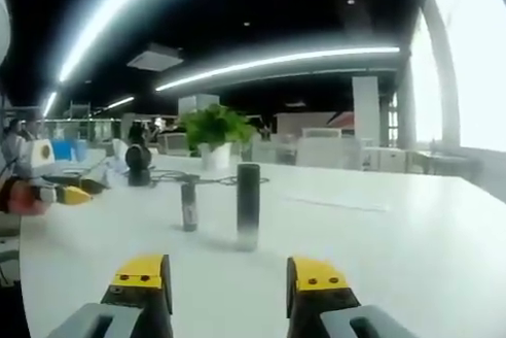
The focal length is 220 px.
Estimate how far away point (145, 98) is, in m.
5.016
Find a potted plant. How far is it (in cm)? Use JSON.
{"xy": [213, 127], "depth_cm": 95.9}
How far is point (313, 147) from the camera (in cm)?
142.6
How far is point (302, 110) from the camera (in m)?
5.219
